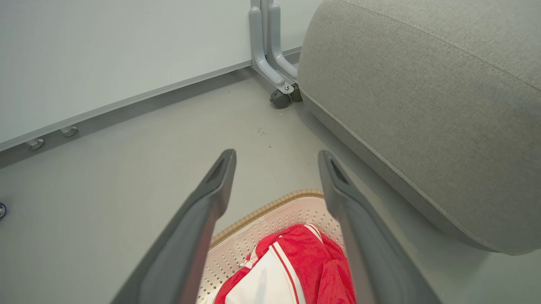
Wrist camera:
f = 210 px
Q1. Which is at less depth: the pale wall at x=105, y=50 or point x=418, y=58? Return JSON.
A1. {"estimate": "point x=418, y=58"}

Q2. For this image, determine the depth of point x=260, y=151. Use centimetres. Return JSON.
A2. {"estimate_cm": 55.2}

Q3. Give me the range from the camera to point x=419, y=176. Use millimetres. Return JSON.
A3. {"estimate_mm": 347}

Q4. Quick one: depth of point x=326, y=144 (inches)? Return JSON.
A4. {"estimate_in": 22.4}

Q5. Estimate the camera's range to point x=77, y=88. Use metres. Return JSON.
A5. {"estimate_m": 0.476}

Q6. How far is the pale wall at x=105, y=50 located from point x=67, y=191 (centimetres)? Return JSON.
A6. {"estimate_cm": 34.4}

